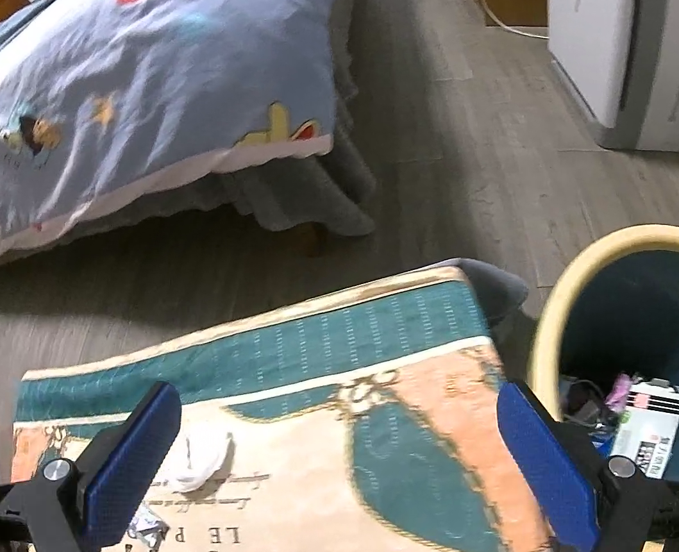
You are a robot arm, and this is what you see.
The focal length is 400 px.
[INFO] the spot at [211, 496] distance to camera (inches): 10.0
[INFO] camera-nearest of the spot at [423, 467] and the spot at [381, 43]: spot at [423, 467]
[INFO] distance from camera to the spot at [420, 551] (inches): 7.9
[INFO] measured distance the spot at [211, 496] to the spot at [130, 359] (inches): 6.1
